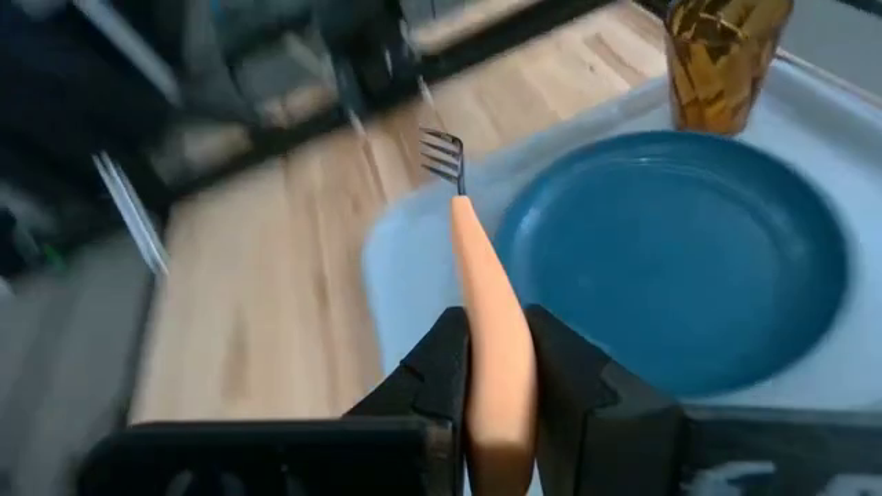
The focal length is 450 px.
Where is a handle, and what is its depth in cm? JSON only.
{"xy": [500, 407], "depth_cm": 7.1}
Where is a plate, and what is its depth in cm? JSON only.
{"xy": [669, 239], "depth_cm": 37.4}
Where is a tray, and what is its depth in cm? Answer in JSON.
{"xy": [816, 124], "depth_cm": 39.2}
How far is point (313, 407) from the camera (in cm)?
39.2
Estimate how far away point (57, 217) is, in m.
0.652
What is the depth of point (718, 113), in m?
0.395
